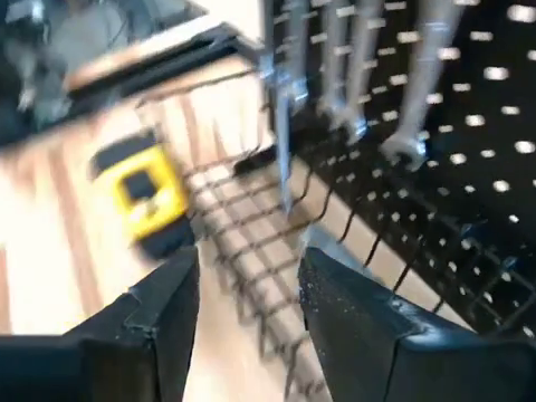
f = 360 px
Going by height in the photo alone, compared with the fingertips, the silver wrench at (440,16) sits higher.
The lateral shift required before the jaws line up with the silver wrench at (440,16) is 9.5 cm right.
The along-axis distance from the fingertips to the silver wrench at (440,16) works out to 9.3 cm.
